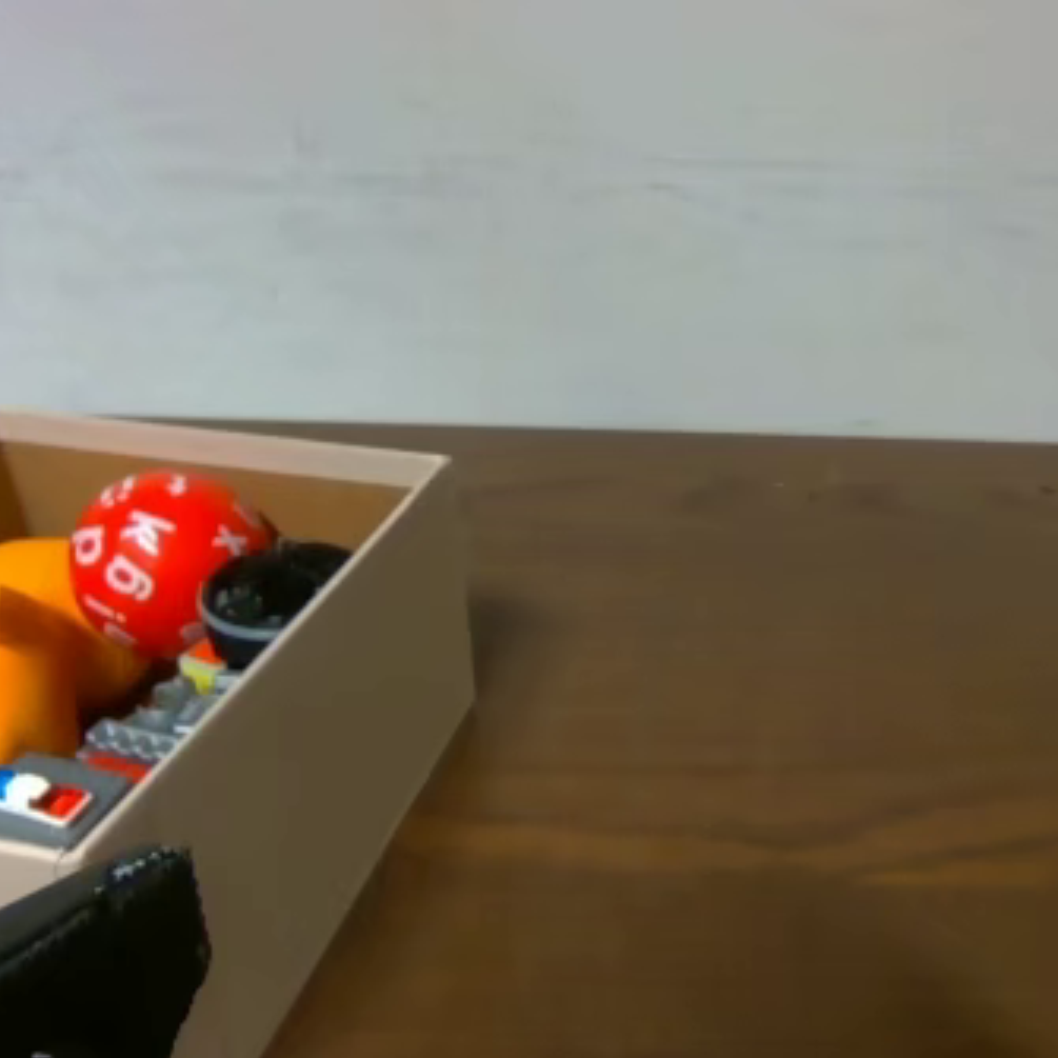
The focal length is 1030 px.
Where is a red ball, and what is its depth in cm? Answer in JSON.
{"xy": [165, 525], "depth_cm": 31.9}
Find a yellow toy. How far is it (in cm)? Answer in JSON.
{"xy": [20, 664], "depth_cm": 29.6}
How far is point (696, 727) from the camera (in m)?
0.38
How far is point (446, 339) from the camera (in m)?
0.60
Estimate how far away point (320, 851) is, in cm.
28.1
